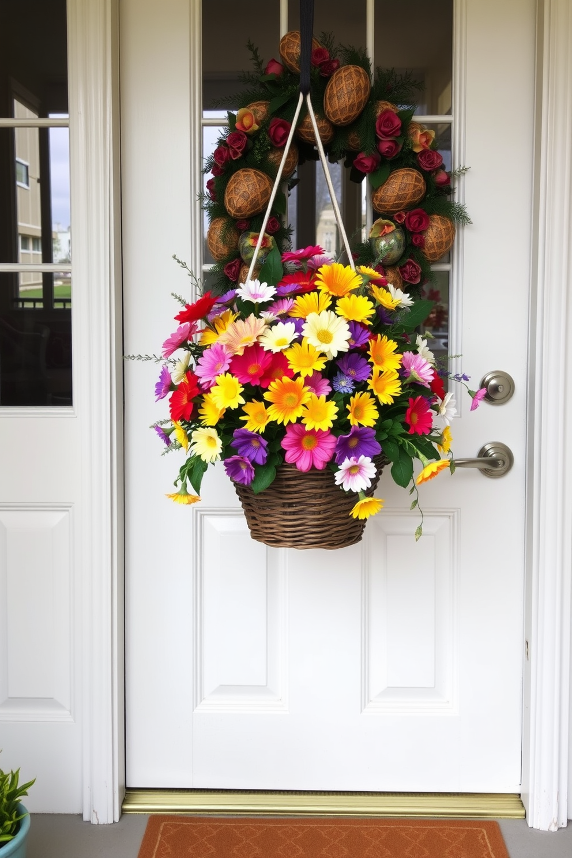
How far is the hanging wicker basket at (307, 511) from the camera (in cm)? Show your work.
Opposite edges: (235, 492), (358, 495)
Real size ≈ 20.3 cm
Size in the image = √((358 − 235)² + (495 − 492)²) = 123 px
Focal length ≈ 800 px
Distance = focal length × real size / size in the image = 800 × 20.3 / 123 = 132.0 cm
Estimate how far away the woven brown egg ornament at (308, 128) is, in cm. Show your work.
Opposite edges: (296, 129), (334, 129)
Real size ≈ 7.7 cm
Size in the image = 334 − 296 = 38 px
Distance = focal length × real size / size in the image = 800 × 7.7 / 38 = 162.1 cm
